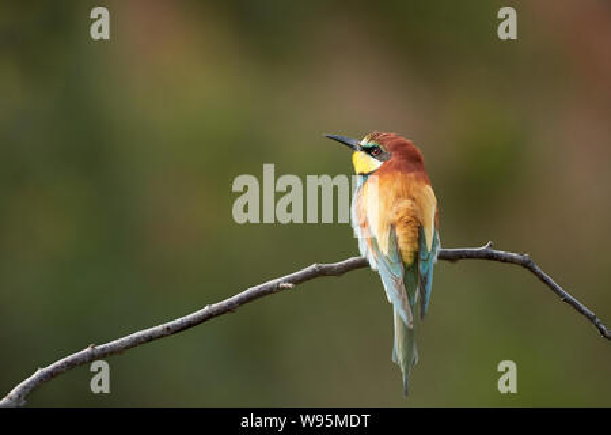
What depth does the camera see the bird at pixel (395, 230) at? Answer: 40.2in
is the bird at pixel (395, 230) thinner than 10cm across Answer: Yes
